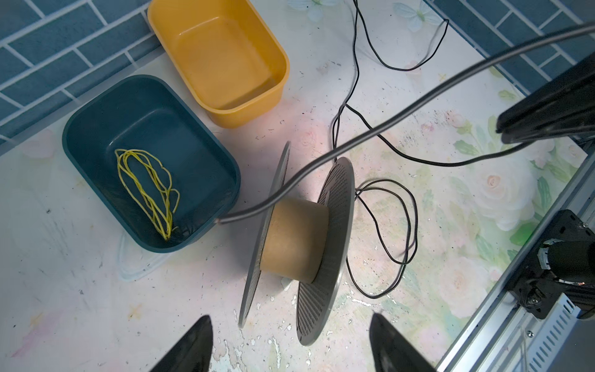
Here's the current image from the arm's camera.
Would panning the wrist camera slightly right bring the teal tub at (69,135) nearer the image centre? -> No.
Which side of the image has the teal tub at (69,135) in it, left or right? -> Left.
